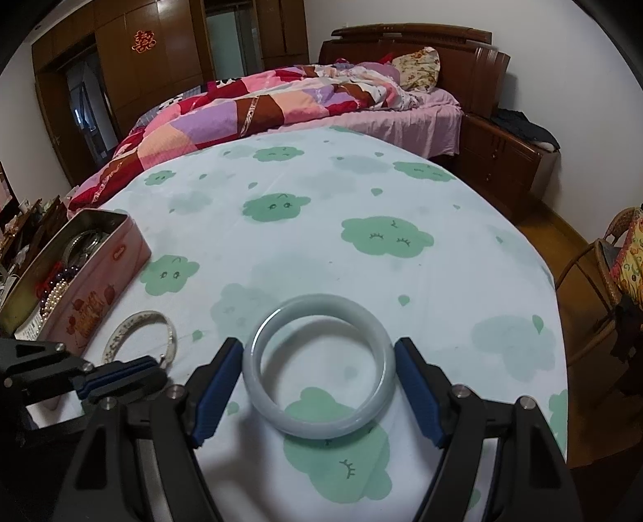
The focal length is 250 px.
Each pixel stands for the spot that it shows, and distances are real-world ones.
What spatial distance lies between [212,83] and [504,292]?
2365 millimetres

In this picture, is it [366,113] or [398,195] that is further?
[366,113]

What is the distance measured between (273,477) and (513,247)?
23.3cm

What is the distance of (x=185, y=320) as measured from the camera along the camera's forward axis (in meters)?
0.15

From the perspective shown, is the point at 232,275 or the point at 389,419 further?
the point at 232,275

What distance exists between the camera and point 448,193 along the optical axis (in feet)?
0.73

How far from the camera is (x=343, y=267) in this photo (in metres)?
0.17

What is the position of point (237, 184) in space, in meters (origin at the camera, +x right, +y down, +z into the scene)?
(-0.096, -0.089, 0.271)

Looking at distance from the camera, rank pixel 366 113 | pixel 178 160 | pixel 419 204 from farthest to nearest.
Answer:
pixel 366 113, pixel 178 160, pixel 419 204

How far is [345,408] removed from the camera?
109mm

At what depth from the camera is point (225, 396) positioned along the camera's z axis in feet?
0.28

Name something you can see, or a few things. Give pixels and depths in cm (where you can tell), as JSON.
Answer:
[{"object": "silver bangle", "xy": [119, 336]}, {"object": "pink tin", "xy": [98, 295]}, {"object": "patchwork quilt", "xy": [242, 114], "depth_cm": 79.6}, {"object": "wicker chair", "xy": [611, 258]}, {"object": "pale jade bangle", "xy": [316, 427]}, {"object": "wooden nightstand", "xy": [504, 159], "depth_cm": 99.4}]

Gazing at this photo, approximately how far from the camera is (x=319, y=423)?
3.50 inches

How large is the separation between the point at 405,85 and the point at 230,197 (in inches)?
58.76

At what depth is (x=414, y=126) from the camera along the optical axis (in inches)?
40.99

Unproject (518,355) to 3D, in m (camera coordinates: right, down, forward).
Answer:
(0.119, 0.054, 0.108)

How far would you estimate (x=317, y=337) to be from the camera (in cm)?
14.0

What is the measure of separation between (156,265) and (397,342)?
0.690ft
